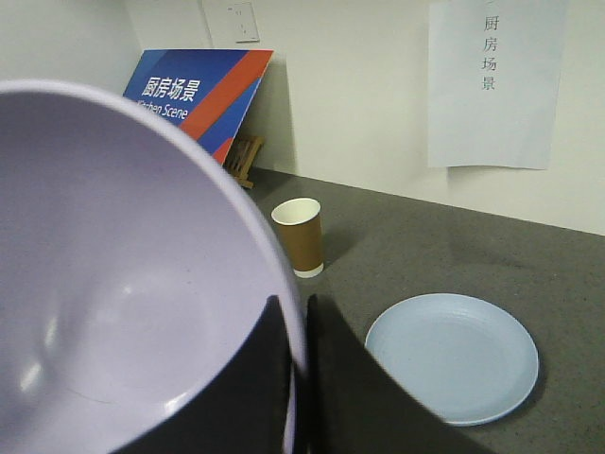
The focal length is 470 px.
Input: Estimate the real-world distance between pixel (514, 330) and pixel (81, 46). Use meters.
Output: Approx. 1.279 meters.
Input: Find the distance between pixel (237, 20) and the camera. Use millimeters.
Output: Approx. 1149 millimeters.
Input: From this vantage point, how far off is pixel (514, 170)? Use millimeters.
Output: Approx. 881 millimeters.
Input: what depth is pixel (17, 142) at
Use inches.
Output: Approx. 5.6 inches.
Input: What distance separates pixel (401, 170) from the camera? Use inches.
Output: Approx. 41.2 inches.
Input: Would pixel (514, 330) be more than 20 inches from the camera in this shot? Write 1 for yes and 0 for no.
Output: 1
